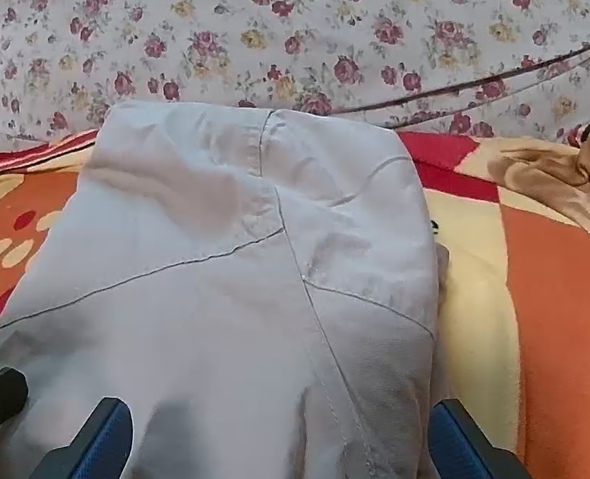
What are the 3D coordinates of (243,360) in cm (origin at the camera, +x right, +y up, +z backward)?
(-1.7, -4.0, -14.2)

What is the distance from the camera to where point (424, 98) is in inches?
16.46

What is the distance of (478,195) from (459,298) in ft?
0.489

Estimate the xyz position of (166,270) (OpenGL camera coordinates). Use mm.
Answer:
(-54, -13, -182)

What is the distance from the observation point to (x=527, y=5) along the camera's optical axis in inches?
14.77

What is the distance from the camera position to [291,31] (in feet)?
1.402

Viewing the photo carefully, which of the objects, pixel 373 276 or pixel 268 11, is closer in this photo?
pixel 373 276

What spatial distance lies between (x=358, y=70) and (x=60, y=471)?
429 mm

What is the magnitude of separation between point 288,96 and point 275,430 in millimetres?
382

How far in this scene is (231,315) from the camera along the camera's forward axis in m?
0.158

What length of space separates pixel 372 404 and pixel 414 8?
0.415m

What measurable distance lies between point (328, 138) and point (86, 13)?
45.7 cm

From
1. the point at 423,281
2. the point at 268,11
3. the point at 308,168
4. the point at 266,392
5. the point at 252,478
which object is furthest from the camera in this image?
the point at 268,11

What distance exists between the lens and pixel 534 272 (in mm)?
258

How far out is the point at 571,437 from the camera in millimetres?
164

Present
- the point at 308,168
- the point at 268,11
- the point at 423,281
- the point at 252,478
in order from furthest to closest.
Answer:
the point at 268,11
the point at 308,168
the point at 423,281
the point at 252,478

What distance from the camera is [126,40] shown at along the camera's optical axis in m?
0.469

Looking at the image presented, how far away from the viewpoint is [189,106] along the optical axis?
0.239 metres

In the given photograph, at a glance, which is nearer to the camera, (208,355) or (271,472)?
(271,472)

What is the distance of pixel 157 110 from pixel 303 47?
24.0cm

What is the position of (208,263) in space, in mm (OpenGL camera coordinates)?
(-36, -10, -178)

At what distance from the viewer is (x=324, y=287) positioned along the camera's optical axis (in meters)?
0.160

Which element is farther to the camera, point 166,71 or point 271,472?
point 166,71
